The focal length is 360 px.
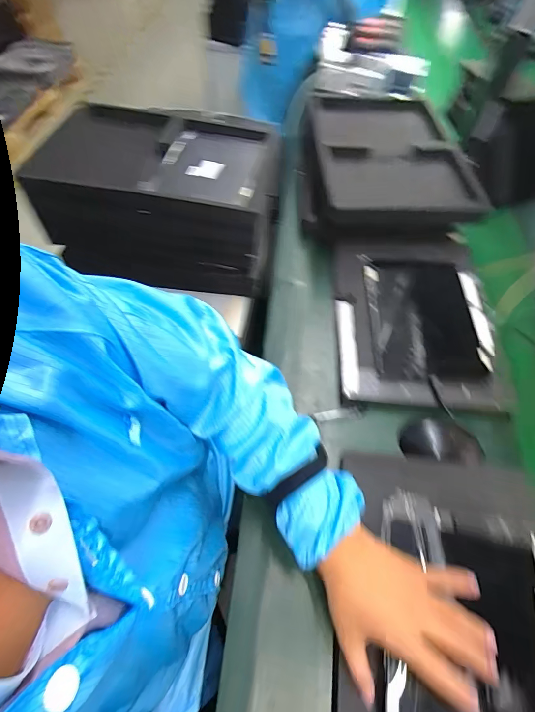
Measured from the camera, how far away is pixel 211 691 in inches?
20.50

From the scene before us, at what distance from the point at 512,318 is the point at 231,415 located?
547 mm

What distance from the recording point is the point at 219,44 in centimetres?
157.2

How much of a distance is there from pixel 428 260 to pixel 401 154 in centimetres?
25.7

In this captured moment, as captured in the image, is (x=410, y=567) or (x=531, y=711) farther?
(x=531, y=711)

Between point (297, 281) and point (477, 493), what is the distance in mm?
442

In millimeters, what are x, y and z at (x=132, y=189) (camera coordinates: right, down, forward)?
(-225, -276, 600)

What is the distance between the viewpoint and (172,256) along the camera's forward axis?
710 mm

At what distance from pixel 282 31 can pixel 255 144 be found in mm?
711

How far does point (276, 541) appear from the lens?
1.537ft

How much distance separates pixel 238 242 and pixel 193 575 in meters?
0.521

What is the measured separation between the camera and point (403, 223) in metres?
0.670

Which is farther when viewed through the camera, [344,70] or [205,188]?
[344,70]

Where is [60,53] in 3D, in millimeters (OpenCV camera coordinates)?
(-1094, -1597, 1912)

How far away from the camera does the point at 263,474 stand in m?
0.374

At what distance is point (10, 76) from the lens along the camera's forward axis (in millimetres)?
1737

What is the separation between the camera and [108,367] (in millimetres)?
262

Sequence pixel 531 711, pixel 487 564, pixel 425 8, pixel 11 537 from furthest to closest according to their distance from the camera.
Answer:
pixel 425 8, pixel 531 711, pixel 487 564, pixel 11 537

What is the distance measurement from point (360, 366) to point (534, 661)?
0.499 metres

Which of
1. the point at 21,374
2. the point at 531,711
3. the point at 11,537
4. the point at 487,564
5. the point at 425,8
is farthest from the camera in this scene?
the point at 425,8

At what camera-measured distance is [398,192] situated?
73.8cm

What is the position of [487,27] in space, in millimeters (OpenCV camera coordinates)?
(868, -1298, 1428)
